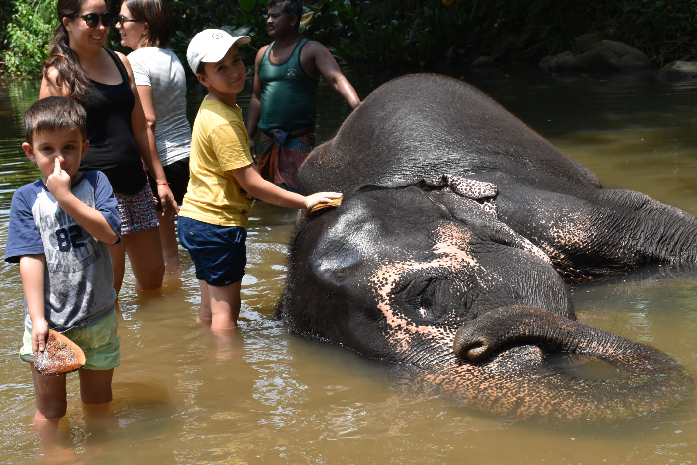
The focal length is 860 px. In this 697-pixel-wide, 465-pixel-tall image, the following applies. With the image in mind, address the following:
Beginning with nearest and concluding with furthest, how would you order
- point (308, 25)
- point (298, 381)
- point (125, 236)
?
point (298, 381) < point (125, 236) < point (308, 25)

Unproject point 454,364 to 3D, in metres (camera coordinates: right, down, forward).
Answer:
(0.38, 0.47, 3.11)

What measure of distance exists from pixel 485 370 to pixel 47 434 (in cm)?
151

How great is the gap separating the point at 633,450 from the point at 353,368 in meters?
1.14

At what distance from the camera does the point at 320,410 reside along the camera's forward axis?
3021 millimetres

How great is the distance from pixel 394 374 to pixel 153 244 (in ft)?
5.81

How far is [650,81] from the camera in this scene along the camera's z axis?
12211 mm

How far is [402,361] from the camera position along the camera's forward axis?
3.24m

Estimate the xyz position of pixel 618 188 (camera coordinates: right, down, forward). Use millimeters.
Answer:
(1609, -263, 5164)

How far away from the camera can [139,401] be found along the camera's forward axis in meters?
3.19

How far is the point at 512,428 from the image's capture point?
274 centimetres

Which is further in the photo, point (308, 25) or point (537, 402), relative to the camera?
point (308, 25)

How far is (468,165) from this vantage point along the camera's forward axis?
14.8 ft

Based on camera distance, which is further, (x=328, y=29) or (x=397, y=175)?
(x=328, y=29)

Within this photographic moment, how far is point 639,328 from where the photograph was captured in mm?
3645

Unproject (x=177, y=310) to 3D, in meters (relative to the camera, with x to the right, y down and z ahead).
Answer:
(-0.87, 0.40, 4.36)

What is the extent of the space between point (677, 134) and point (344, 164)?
176 inches

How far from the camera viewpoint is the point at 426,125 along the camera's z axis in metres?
4.68

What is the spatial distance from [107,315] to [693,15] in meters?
13.0

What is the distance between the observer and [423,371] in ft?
10.3

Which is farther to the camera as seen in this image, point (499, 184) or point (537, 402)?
point (499, 184)

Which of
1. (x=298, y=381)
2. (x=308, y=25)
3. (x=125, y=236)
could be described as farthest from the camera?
(x=308, y=25)

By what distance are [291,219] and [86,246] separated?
11.6 ft
